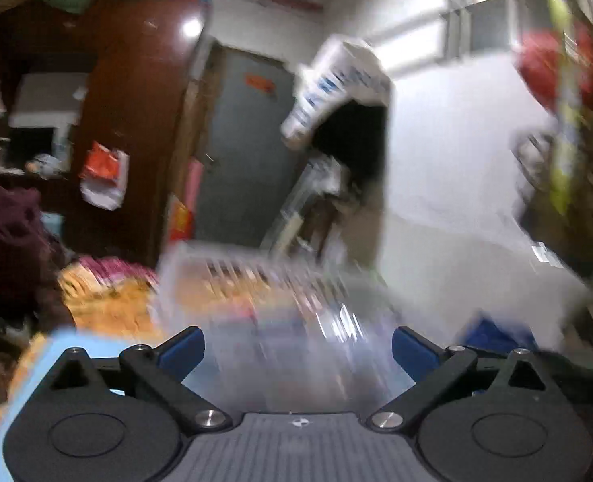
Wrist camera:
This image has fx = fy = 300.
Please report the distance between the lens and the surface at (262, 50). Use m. Approximately 2.52m.
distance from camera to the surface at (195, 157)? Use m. That's 2.48m.
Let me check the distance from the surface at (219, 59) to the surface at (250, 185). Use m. roughly 1.29m
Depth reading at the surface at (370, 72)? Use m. I'd estimate 1.27m.
